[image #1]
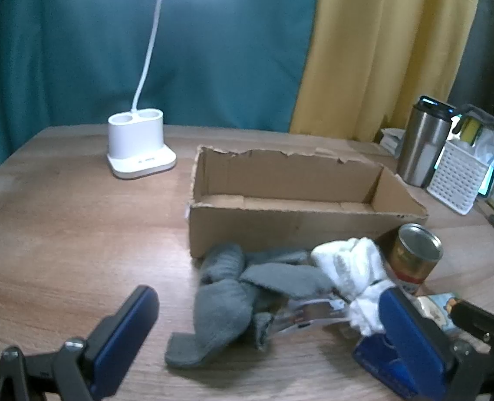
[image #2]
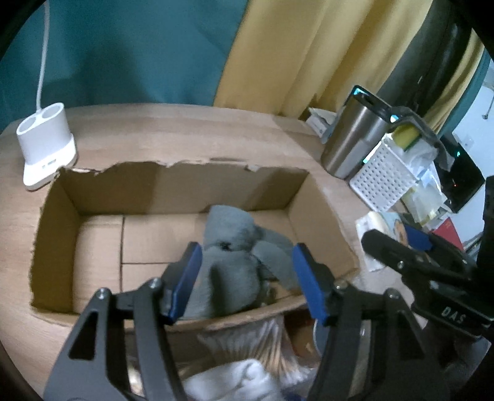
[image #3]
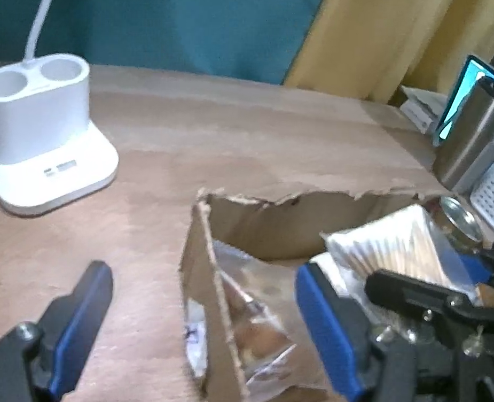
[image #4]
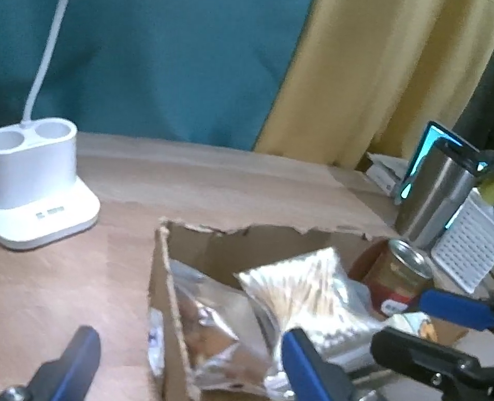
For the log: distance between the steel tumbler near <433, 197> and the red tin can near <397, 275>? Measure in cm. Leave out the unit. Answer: 21.8
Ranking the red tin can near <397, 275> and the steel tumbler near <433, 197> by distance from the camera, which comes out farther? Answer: steel tumbler
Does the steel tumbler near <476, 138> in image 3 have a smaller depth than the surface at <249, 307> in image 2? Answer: No
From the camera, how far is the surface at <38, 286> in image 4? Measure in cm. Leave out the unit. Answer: 18.8
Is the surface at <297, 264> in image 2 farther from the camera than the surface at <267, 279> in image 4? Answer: No
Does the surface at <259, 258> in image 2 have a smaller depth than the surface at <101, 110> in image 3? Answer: Yes
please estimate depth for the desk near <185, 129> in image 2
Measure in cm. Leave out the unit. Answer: 29.7
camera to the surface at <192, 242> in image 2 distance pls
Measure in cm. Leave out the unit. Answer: 11.5
